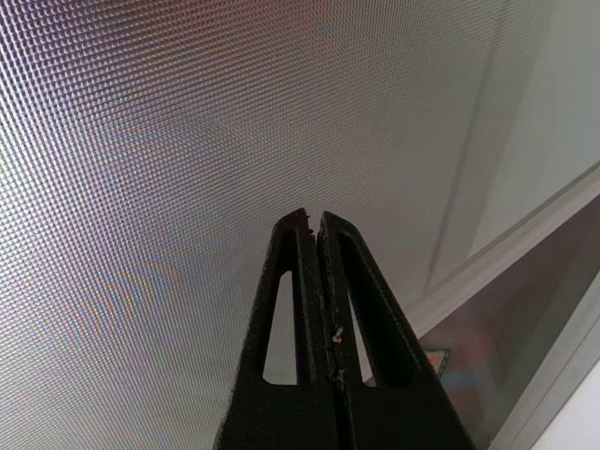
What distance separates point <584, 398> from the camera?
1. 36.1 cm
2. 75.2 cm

2. 75.2 cm

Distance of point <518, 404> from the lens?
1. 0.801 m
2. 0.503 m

1. 0.801 m

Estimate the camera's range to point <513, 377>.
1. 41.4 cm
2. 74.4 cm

2. 74.4 cm

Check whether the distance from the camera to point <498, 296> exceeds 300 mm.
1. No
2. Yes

2. Yes

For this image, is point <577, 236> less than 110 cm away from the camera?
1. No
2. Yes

2. Yes

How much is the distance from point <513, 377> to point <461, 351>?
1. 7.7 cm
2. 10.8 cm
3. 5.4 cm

2. 10.8 cm

